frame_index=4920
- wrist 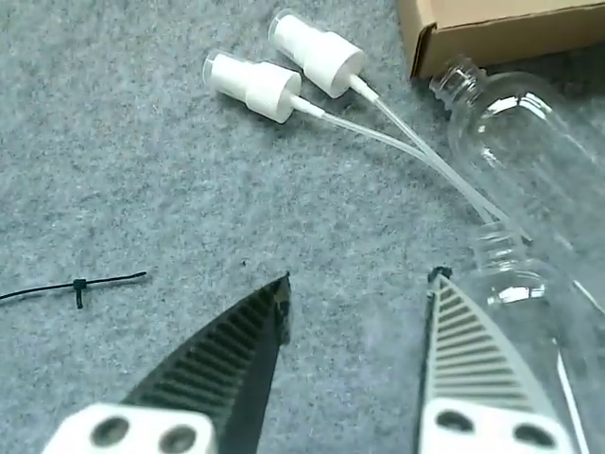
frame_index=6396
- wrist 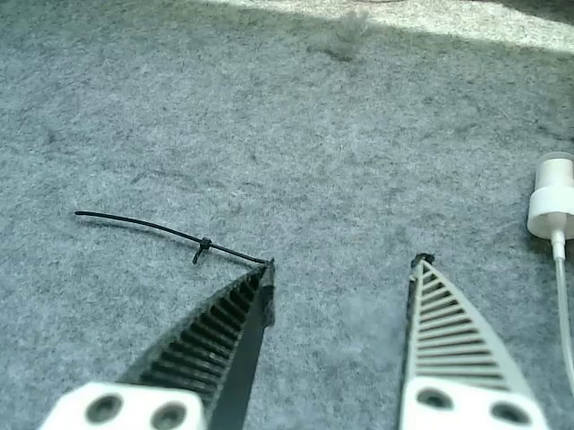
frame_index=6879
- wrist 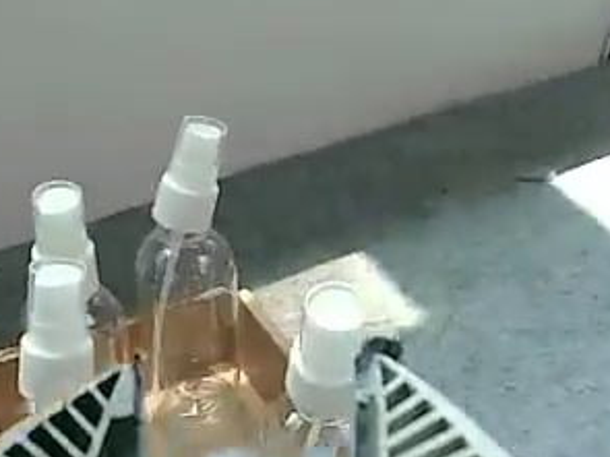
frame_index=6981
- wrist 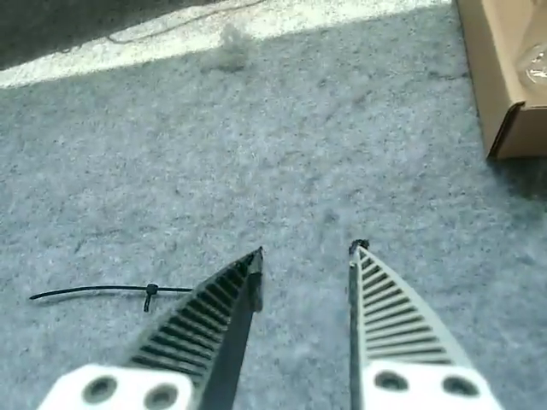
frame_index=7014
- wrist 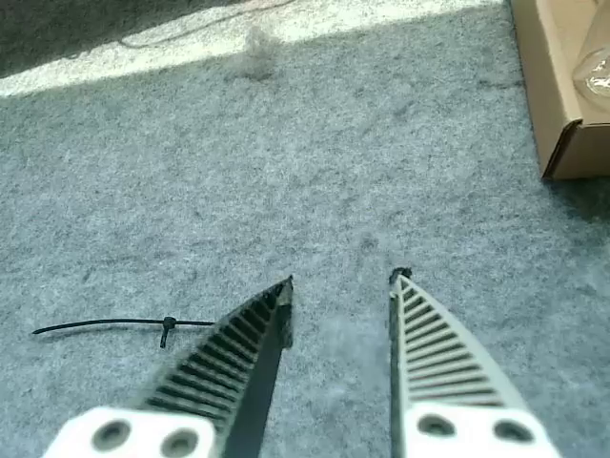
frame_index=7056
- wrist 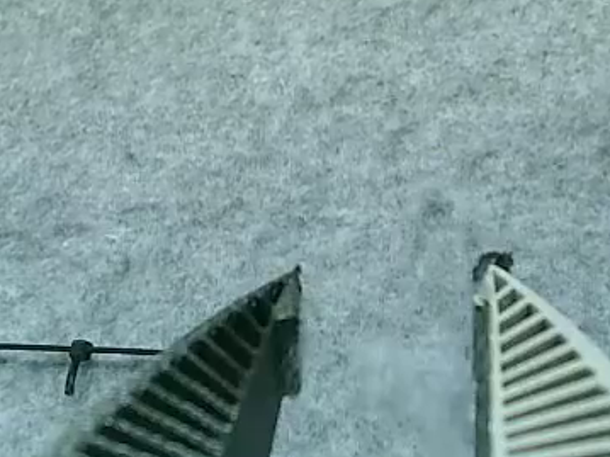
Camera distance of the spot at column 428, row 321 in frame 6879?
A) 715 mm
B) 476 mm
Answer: B
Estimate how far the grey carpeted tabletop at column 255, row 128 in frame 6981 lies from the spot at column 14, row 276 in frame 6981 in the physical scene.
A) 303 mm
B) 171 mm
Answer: B
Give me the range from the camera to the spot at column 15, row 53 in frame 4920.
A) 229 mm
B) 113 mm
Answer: A
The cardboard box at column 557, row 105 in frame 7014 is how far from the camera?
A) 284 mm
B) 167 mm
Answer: B
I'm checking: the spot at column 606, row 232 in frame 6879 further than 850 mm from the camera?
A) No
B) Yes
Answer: A
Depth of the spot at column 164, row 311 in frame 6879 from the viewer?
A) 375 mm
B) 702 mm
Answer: A
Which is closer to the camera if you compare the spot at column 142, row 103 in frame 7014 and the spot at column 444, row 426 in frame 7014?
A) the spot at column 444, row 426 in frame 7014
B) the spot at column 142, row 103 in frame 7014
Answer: A
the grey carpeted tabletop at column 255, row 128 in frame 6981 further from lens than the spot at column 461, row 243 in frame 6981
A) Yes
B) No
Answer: A
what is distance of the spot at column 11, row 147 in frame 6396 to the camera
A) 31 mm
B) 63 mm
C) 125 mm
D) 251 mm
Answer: D
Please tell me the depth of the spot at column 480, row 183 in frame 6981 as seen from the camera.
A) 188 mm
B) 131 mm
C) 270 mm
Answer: A
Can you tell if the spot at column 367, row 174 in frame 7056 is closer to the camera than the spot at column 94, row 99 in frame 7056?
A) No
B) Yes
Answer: B
